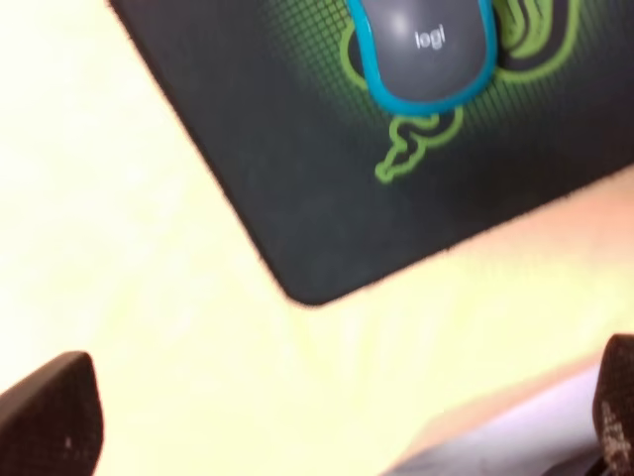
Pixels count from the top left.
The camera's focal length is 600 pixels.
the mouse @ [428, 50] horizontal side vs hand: right
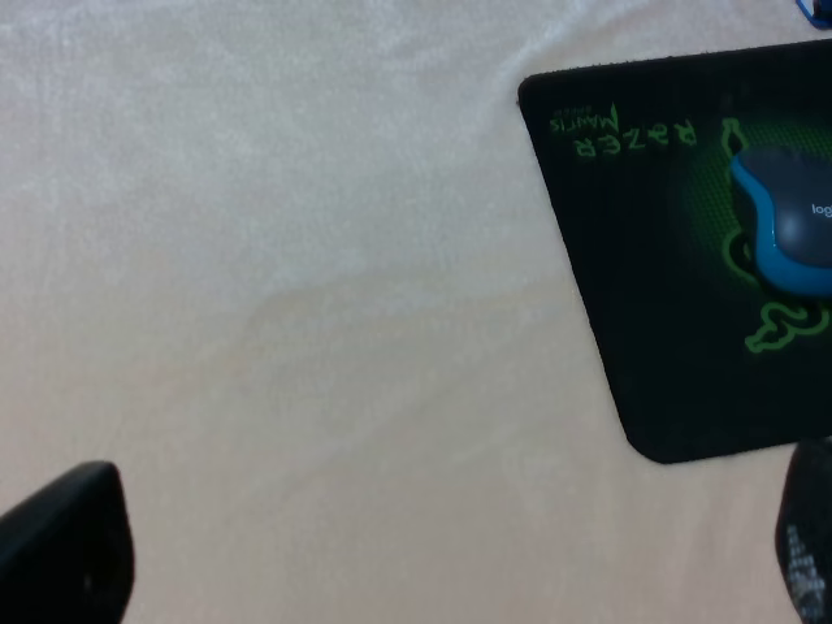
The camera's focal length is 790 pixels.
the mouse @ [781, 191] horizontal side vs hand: right
